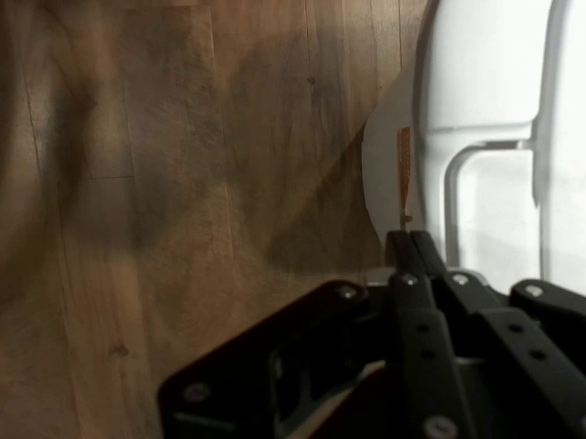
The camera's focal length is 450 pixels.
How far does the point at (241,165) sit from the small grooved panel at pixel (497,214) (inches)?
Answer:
My estimate is 24.1 in.
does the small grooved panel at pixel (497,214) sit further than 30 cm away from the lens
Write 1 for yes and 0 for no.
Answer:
0
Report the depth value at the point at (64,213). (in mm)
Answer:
787 mm from the camera.
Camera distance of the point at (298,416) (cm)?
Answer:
10.6 cm.
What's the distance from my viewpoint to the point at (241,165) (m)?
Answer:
About 0.760 m from the camera.
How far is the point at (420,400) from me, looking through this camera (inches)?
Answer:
The camera is 2.9 in from the point at (420,400).
